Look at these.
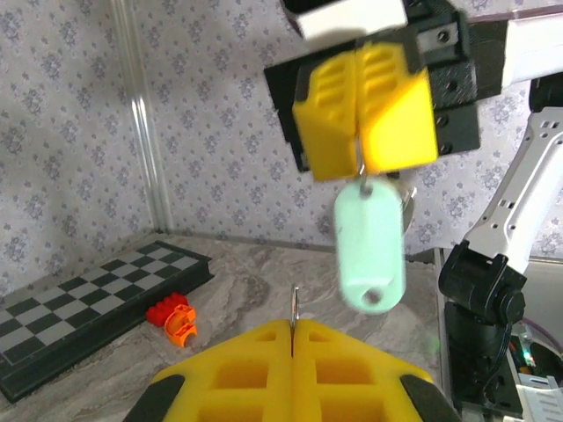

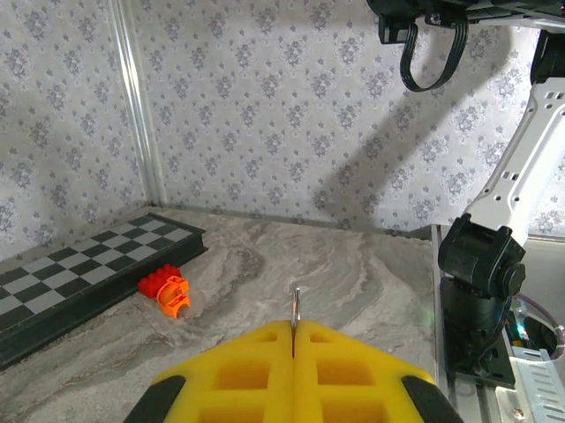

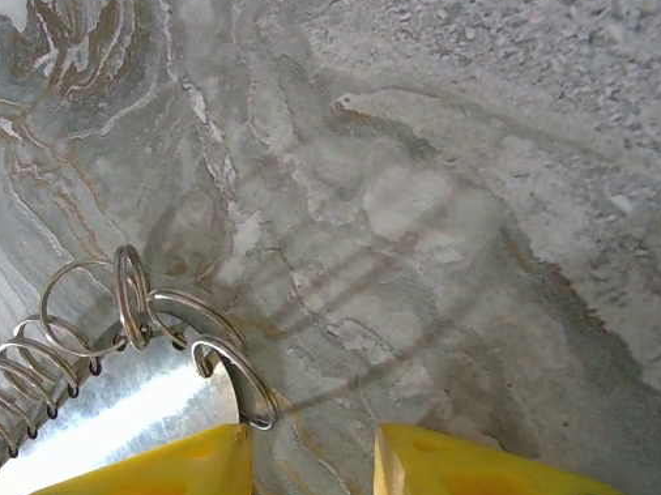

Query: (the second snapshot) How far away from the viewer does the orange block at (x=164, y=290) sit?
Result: About 21 in from the camera.
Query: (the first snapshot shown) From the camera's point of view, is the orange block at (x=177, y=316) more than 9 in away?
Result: yes
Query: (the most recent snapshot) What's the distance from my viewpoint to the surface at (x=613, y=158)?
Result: It's 3 in away.
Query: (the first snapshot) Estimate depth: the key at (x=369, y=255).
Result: It's 5 in away.
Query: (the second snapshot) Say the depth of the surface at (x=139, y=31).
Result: Looks like 32 in.
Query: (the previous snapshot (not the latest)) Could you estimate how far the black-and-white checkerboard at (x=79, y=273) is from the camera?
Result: I'd estimate 22 in.
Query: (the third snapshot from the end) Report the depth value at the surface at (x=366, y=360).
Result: 3 in, roughly.
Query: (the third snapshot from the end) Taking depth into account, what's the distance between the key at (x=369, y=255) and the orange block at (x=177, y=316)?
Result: The distance is about 20 in.
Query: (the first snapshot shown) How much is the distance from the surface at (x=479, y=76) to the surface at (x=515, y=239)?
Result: Close to 9 in.
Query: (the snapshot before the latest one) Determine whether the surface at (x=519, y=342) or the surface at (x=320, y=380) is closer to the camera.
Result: Should be the surface at (x=320, y=380).
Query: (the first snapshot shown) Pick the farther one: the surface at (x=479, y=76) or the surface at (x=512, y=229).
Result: Looks like the surface at (x=512, y=229).
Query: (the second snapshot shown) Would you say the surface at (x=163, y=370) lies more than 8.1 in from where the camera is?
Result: yes
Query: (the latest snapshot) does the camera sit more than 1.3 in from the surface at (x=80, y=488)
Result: yes
